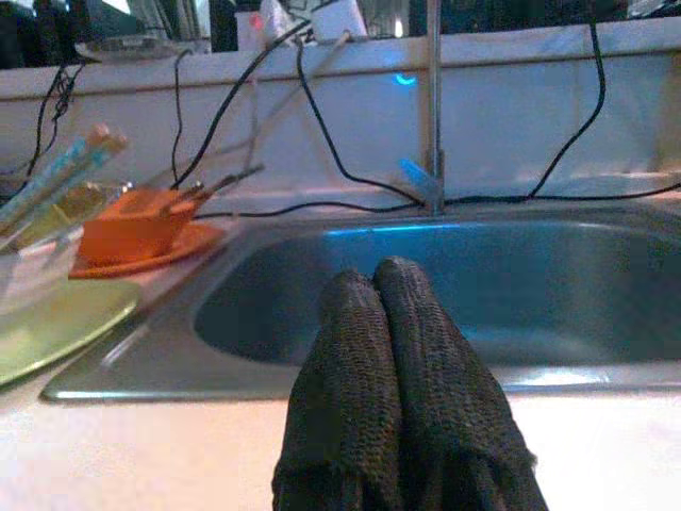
Give me the range from the camera to the point at (643, 414). Don't use digits. Eighteen centimetres.
What's the z-distance of the point at (601, 193) from the camera? Don't use digits. Sixty-one centimetres.
The point at (605, 465) — depth? Don't use digits. Sixteen centimetres.
Distance of the point at (264, 101) from the lens? Don't use digits. Sixty centimetres.
